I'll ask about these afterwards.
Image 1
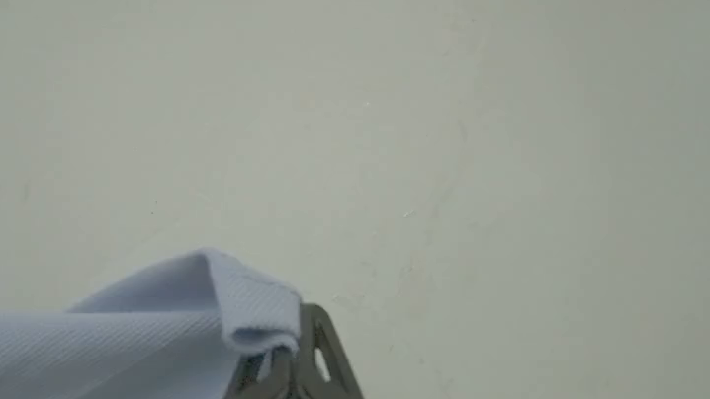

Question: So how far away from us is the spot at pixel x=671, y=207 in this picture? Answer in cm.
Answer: 30.9 centimeters.

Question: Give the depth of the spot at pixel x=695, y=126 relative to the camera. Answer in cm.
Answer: 31.6 centimeters.

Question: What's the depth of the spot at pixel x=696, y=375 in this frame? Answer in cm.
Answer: 32.3 centimeters.

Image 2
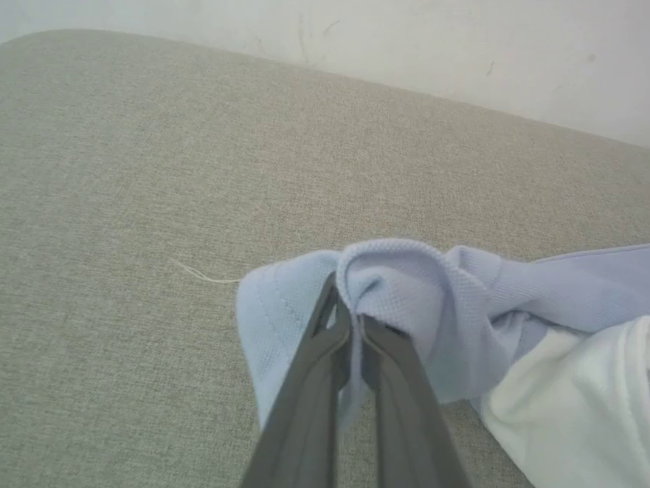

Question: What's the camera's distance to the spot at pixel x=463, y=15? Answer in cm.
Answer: 44.1 centimeters.

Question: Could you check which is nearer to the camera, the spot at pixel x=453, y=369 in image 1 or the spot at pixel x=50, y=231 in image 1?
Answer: The spot at pixel x=50, y=231 in image 1.

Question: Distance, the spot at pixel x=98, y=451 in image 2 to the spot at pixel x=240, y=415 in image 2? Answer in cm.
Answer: 5.8 centimeters.

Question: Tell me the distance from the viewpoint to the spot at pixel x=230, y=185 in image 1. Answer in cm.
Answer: 26.4 centimeters.

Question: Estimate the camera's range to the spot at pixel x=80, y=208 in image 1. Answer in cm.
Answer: 25.0 centimeters.

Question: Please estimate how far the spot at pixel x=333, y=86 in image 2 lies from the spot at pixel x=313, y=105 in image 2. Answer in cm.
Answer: 5.1 centimeters.

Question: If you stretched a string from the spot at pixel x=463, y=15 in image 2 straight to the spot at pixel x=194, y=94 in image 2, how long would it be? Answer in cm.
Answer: 35.6 centimeters.

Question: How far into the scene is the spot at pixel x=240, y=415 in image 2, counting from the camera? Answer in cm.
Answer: 17.1 centimeters.

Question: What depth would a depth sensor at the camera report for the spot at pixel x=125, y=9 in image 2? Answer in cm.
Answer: 52.4 centimeters.

